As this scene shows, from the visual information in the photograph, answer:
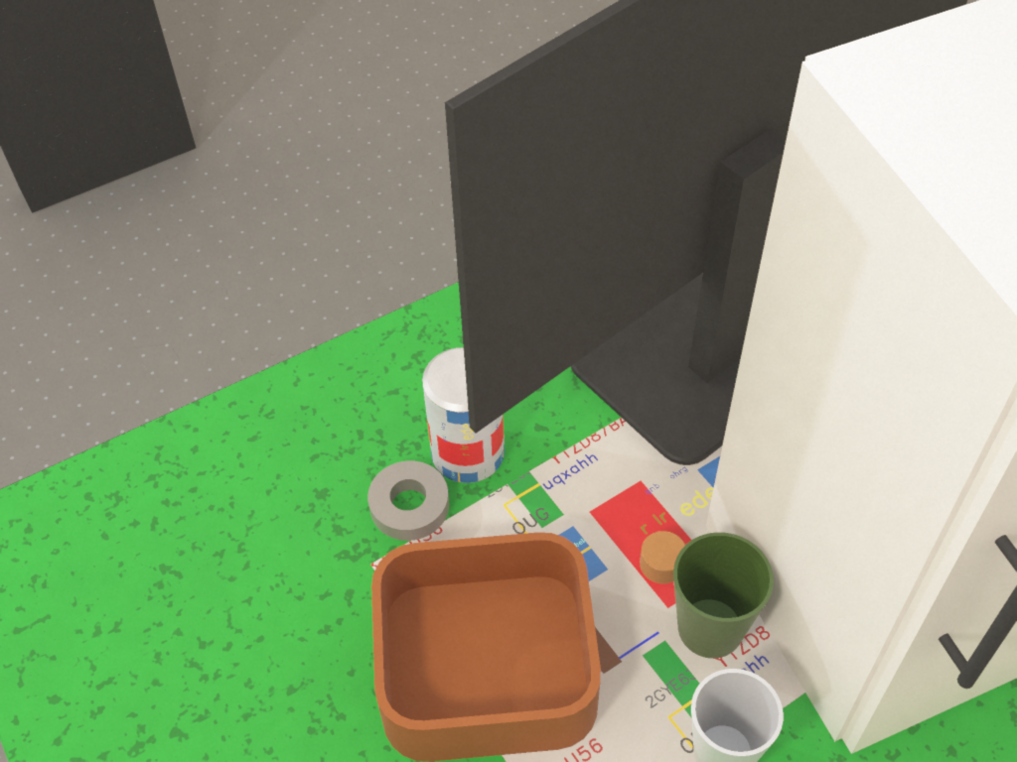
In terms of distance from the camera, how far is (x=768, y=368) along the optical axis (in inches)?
36.36

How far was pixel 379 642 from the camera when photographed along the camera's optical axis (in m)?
1.031

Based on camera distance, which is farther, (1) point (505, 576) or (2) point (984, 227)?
(1) point (505, 576)

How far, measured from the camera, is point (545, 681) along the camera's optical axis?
1.079 metres

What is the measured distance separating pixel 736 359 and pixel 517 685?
37.8 cm

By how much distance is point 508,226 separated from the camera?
0.890 meters

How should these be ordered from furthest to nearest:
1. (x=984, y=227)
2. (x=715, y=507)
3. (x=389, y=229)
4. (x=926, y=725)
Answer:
1. (x=389, y=229)
2. (x=715, y=507)
3. (x=926, y=725)
4. (x=984, y=227)

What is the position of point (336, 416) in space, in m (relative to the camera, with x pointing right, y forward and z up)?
(-0.160, 1.238, -0.033)

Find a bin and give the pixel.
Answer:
(485, 647)

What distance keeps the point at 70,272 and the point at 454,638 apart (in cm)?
129.9

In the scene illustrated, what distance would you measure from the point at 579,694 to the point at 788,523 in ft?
0.744

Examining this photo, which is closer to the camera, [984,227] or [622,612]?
[984,227]

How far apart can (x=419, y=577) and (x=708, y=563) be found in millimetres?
240

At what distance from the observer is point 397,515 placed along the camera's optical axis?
1153 millimetres

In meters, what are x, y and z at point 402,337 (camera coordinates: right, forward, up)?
(-0.102, 1.290, 0.042)

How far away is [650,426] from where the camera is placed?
1.213 metres

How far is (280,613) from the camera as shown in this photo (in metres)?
1.122

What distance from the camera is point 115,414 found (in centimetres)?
198.6
